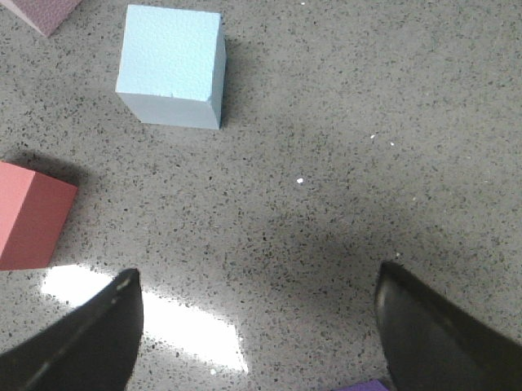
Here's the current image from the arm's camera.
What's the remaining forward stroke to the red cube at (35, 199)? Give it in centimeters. Projected onto the approach axis, the distance from the fingertips to the red cube at (35, 199) comes to 13.2 cm.
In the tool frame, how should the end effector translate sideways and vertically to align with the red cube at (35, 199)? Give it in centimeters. The alignment correction needed for the red cube at (35, 199) in the gripper frame is 14.1 cm left and 2.5 cm down.
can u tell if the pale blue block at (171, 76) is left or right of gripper From the hand's current position, the pale blue block at (171, 76) is to the left.
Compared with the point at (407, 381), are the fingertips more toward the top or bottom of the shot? The fingertips are nearer the top of the shot than the point at (407, 381).
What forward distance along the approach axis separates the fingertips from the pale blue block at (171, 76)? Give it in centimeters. In the gripper's forward direction, the gap from the tips to the pale blue block at (171, 76) measures 15.7 cm.
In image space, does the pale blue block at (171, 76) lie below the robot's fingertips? No.
